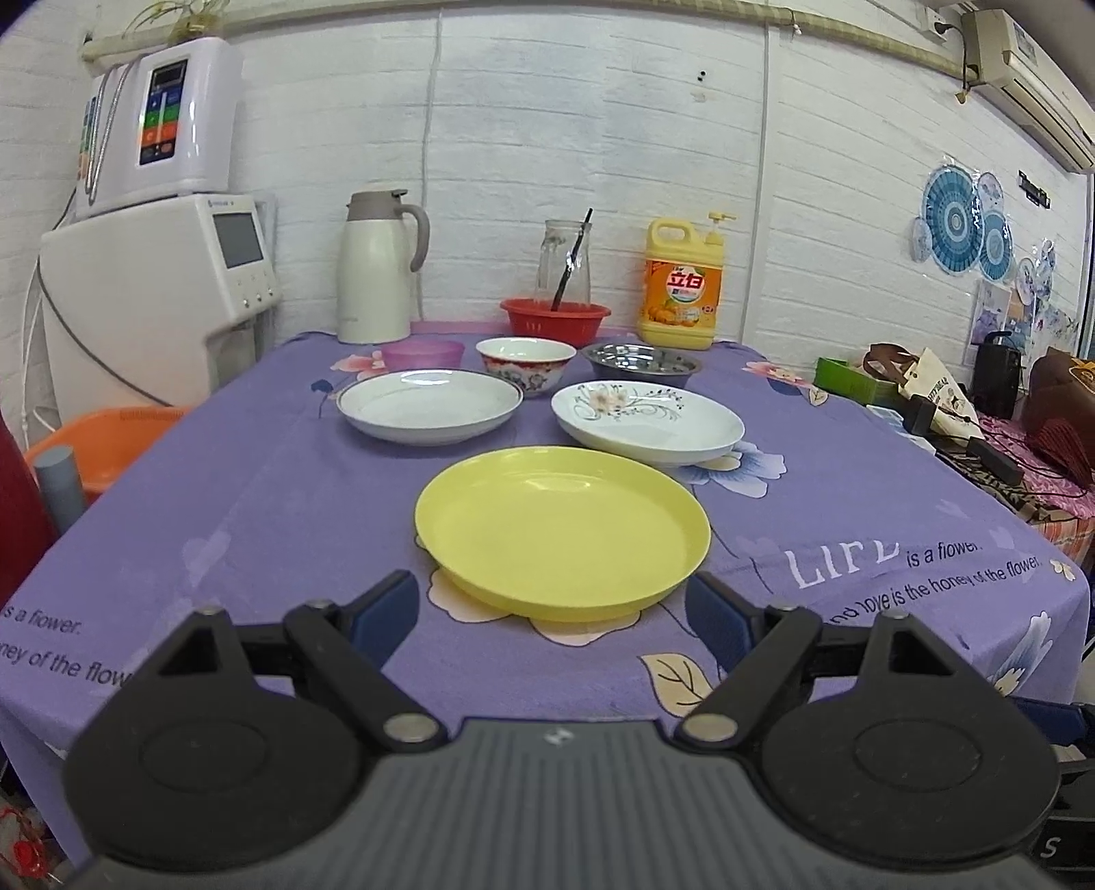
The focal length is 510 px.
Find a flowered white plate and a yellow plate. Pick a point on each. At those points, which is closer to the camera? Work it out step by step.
Flowered white plate: at (655, 424), depth ≈ 49.7 cm
Yellow plate: at (541, 532), depth ≈ 31.6 cm
Depths: 31.6 < 49.7
Answer: yellow plate
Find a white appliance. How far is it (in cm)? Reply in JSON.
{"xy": [161, 289], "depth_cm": 56.4}
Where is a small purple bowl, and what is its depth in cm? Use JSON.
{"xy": [435, 357], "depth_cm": 53.6}
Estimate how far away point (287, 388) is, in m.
0.534
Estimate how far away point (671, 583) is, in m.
0.253
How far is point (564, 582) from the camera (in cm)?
27.2
